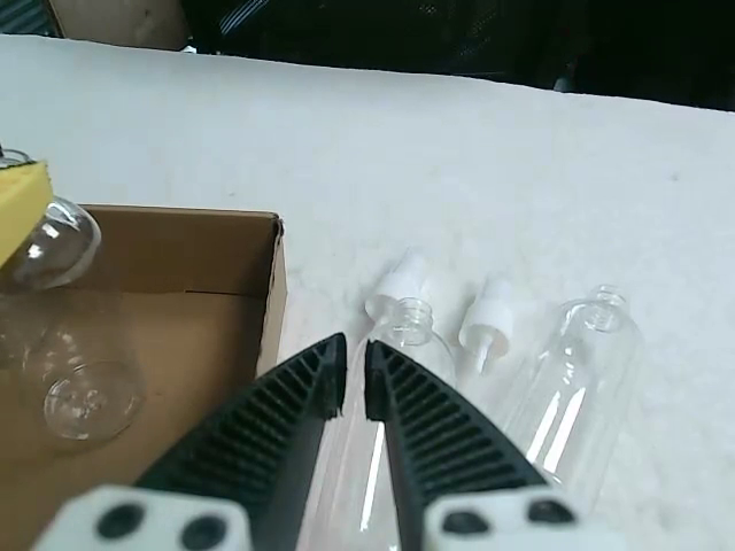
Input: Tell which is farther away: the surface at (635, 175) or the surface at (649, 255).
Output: I'd go with the surface at (635, 175).
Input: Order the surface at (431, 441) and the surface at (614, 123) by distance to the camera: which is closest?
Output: The surface at (431, 441) is nearer.
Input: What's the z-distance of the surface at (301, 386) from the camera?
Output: 11.5 cm from the camera.
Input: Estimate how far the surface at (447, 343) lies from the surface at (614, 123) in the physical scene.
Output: I'd say 28.6 cm.
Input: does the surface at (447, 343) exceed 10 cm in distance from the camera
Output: yes
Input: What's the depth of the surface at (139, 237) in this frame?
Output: 24.7 cm or so.
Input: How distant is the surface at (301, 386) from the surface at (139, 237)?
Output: 16.9 cm or so.
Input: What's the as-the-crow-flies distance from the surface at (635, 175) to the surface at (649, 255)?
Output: The distance is about 9.0 cm.
